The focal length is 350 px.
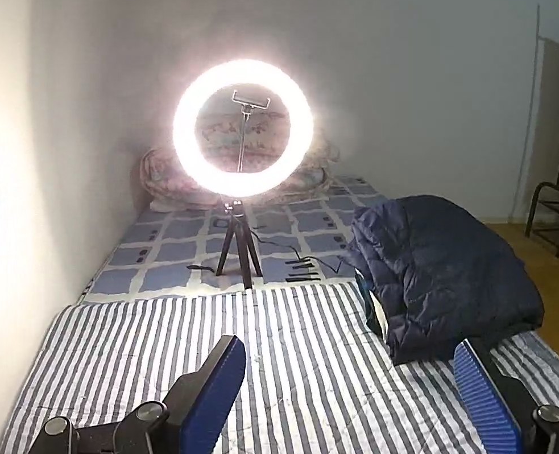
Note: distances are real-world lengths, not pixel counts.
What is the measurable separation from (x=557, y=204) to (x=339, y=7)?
1.896 metres

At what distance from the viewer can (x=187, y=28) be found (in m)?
1.467

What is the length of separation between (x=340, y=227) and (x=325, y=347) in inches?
23.31

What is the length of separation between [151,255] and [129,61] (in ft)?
2.250

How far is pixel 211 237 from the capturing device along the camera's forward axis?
3.507 ft

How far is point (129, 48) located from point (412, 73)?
1.508 meters

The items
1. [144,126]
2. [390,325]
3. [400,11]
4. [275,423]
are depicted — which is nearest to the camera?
[275,423]

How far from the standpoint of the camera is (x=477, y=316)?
470 millimetres

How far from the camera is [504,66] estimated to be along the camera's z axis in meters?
1.804

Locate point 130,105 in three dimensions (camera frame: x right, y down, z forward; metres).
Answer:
(-0.550, -0.434, 1.135)

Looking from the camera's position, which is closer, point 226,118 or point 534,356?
point 534,356

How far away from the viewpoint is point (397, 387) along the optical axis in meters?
0.469

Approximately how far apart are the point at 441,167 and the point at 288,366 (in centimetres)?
190.6

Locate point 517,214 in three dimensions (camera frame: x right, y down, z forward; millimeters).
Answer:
(1759, -125, 2203)

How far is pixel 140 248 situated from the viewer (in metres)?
1.015

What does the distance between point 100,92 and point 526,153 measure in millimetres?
2539

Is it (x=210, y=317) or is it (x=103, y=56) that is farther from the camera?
(x=103, y=56)

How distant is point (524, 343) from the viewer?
510 mm

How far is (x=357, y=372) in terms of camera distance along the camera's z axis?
1.668 feet

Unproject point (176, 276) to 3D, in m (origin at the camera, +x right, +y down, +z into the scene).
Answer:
(-0.260, 0.118, 0.845)

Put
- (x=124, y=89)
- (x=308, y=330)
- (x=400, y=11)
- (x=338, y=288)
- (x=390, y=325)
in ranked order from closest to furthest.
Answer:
(x=390, y=325) → (x=308, y=330) → (x=338, y=288) → (x=124, y=89) → (x=400, y=11)

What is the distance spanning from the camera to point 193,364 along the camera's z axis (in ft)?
1.776

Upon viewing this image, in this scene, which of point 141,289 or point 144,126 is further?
point 144,126
